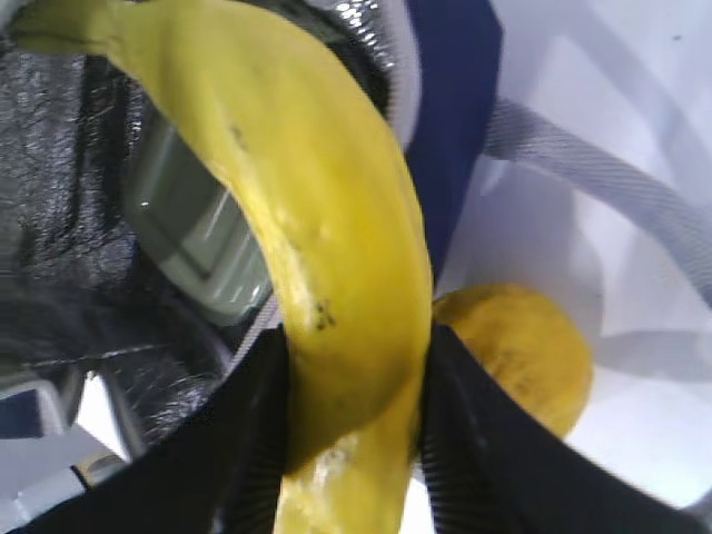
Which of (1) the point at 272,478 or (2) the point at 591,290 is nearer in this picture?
(1) the point at 272,478

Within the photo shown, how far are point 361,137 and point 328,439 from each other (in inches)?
2.14

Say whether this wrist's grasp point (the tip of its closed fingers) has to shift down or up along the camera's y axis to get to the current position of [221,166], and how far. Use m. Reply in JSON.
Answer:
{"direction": "up", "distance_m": 0.039}

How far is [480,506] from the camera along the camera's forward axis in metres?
0.067

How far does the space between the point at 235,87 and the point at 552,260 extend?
17.6cm

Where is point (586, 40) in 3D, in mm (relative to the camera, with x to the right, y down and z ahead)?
(87, -79, 211)

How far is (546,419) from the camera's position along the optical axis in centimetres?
18.0

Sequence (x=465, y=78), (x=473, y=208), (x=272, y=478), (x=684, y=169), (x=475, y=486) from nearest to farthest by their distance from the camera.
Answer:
(x=475, y=486), (x=272, y=478), (x=465, y=78), (x=684, y=169), (x=473, y=208)

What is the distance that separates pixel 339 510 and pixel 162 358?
20.5cm

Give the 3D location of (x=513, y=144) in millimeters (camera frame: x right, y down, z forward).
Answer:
(49, -33, 175)

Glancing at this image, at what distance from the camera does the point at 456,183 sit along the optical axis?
0.541 feet

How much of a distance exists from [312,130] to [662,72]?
16.4cm

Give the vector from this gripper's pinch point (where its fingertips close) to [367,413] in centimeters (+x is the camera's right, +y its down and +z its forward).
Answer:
(0.3, 0.4, -2.4)

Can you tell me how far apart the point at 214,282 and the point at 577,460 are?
0.714 ft

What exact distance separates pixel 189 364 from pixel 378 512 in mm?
201

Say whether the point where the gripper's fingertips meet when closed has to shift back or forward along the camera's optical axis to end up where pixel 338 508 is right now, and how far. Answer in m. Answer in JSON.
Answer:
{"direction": "back", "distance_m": 0.022}

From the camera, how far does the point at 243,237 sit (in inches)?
9.82

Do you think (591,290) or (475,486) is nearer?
(475,486)

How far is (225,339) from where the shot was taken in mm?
291

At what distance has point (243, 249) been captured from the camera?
252 mm

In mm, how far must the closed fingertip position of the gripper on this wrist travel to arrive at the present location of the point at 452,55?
87

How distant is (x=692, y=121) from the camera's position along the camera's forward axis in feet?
0.636

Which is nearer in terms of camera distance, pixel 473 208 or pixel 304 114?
pixel 304 114

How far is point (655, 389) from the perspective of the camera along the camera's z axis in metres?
0.217

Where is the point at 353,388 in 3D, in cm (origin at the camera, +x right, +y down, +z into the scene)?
(-0.1, 2.5, 9.6)

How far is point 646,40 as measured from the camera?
0.199m

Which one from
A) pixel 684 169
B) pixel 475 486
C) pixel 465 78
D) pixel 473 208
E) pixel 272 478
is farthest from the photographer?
pixel 473 208
